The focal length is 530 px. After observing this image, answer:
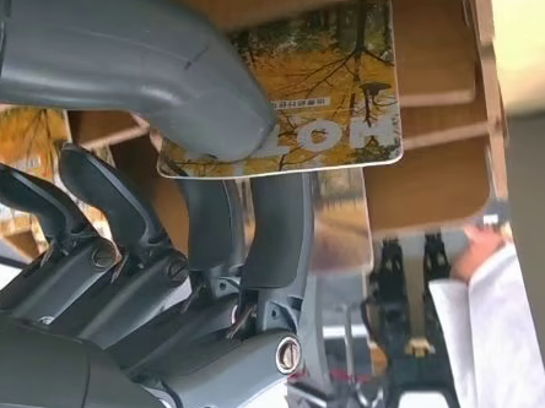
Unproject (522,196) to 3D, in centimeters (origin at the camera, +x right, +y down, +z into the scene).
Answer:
(15.9, -0.4, 34.2)

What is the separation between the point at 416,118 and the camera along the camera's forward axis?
0.165m

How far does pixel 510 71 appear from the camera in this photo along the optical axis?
0.339 metres

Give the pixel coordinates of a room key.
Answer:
[314, 83]

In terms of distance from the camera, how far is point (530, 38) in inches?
12.18

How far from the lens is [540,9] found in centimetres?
28.7

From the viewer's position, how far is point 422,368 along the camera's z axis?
196.0cm

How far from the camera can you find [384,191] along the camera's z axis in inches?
8.04

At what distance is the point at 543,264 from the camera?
30.8 centimetres

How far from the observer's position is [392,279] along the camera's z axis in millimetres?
2181
